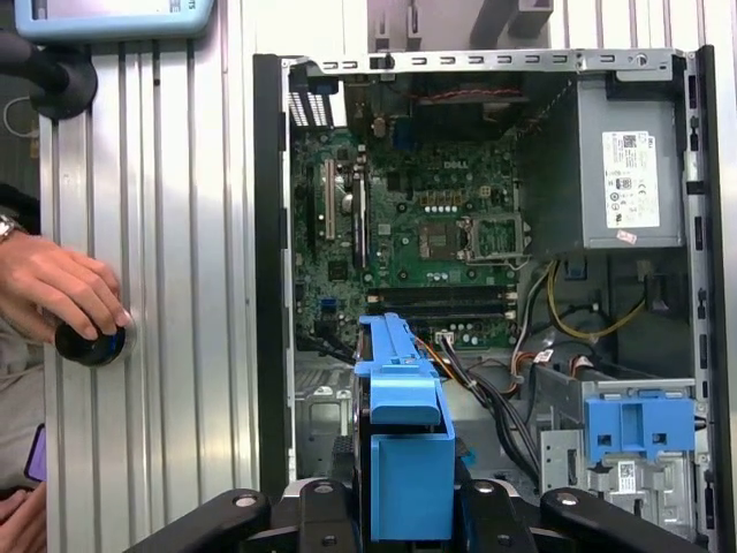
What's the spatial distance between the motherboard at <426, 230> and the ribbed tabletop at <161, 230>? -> Looks like 11.9 in.
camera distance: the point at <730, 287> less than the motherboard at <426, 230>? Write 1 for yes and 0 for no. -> 1
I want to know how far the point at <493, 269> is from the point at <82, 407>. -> My estimate is 19.2 in.
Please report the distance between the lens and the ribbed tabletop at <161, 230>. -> Depth: 20.6 in.
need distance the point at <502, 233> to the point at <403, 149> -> Around 5.6 in.
